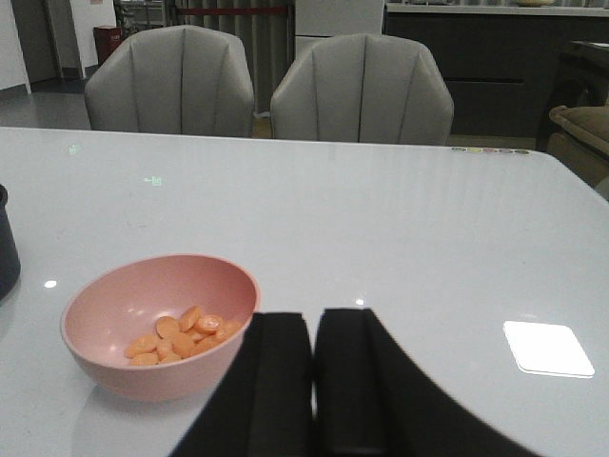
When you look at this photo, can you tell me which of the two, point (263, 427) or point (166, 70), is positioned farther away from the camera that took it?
Of point (263, 427) and point (166, 70), the camera is farther from point (166, 70).
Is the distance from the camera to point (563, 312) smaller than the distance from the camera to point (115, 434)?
No
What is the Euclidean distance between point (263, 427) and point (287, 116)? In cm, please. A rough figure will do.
Measured in 3D, the distance from point (263, 427) to point (287, 116) is 117 cm.
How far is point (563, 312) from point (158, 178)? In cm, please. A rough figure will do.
Between point (563, 312) and point (158, 178), the distance is 56 cm.
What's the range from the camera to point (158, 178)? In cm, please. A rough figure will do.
Judging by eye, point (158, 178) is 71 cm from the camera.
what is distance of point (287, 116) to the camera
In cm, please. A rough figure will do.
In camera coordinates, point (287, 116) has a depth of 121 cm.
